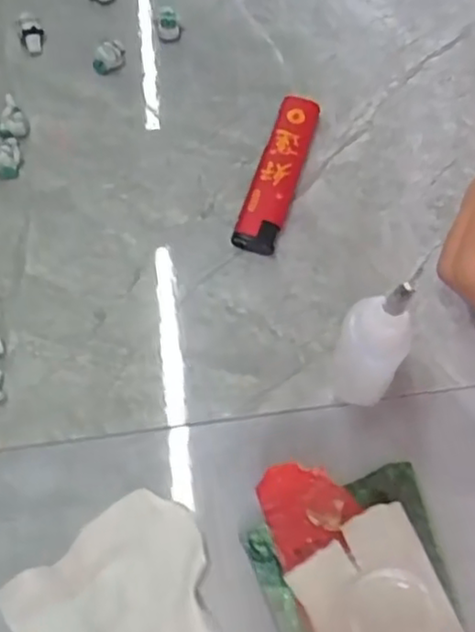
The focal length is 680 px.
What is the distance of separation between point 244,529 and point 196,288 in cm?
9.6

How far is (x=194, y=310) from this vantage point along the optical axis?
28.7 centimetres

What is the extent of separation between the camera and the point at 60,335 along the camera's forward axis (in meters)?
0.286

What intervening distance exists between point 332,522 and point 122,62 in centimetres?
23.2

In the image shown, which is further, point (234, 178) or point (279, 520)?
point (234, 178)

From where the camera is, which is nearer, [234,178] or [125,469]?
[125,469]

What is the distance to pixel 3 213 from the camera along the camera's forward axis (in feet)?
1.006

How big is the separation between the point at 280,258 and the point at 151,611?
14.3cm

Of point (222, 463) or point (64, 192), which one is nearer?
point (222, 463)

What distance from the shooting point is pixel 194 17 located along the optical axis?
33.9cm

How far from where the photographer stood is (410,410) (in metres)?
0.274

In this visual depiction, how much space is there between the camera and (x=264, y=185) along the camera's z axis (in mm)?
295

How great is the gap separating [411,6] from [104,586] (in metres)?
0.303

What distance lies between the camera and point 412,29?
0.336 metres

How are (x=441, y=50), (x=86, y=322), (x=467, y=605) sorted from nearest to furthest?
(x=467, y=605) → (x=86, y=322) → (x=441, y=50)

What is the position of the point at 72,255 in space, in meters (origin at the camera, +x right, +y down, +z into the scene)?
(-0.071, -0.027, 0.297)

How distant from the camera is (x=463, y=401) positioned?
10.82 inches

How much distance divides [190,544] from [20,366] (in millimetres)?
97

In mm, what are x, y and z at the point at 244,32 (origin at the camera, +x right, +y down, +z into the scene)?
(3, -145, 336)

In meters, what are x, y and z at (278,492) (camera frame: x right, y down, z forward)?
(0.015, 0.064, 0.259)

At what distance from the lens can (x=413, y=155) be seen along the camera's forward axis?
0.312 meters

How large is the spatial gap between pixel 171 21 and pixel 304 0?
71 mm

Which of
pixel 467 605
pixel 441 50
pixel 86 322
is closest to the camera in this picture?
pixel 467 605
